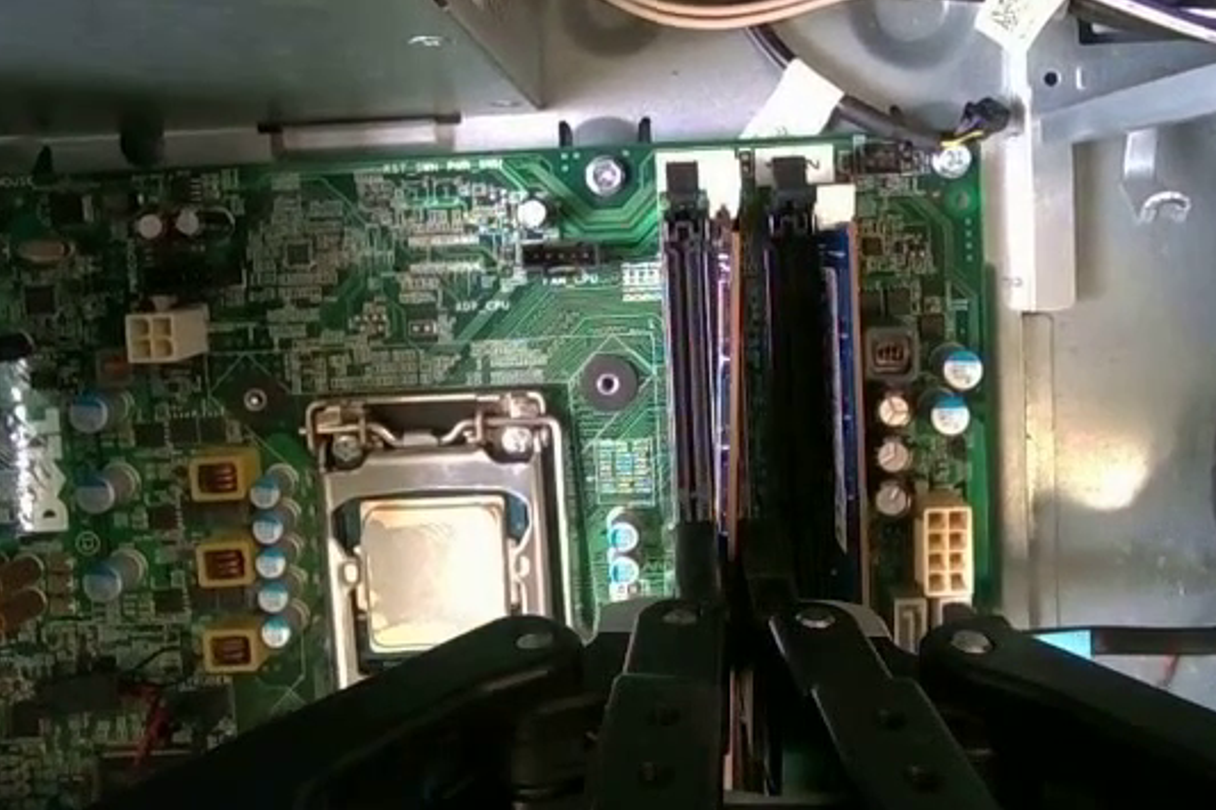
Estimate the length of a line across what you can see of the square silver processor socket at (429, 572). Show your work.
Physical size ~ 3.0 cm
Edges: (363, 578), (506, 567)
Apparent size = sqrt((506 - 363)**2 + (578 - 567)**2) = 143 px
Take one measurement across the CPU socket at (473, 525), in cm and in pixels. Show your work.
Physical size ~ 5.0 cm
Edges: (327, 543), (564, 514)
Apparent size = sqrt((564 - 327)**2 + (543 - 514)**2) = 239 px
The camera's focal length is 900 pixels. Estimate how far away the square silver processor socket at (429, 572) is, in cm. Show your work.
Depth = focal length * physical size / apparent size = 900 * 3.0 / 143 = 18.9 cm
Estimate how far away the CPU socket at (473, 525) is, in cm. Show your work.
Depth = focal length * physical size / apparent size = 900 * 5.0 / 239 = 18.8 cm
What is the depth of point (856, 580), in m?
0.177
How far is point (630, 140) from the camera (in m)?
0.196
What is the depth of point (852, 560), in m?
0.175
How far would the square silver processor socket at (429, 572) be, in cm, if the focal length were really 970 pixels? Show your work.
Depth = focal length * physical size / apparent size = 970 * 3.0 / 143 = 20.3 cm
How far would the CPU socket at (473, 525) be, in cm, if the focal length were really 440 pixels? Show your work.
Depth = focal length * physical size / apparent size = 440 * 5.0 / 239 = 9.2 cm
